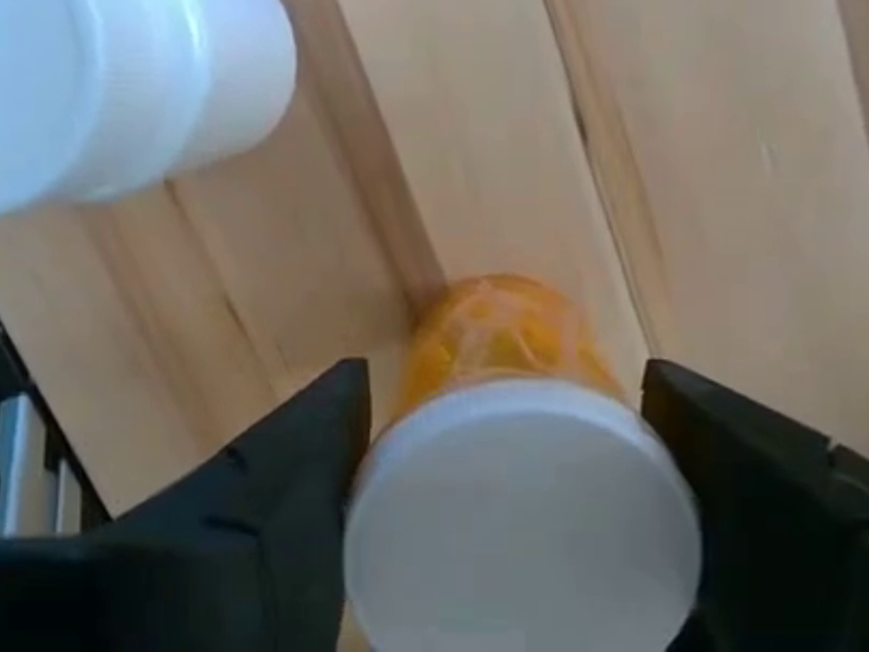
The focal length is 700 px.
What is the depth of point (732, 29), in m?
0.13
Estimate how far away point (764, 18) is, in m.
0.13
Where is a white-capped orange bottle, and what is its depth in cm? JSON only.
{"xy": [519, 480], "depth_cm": 7.9}
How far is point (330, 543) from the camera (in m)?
0.08
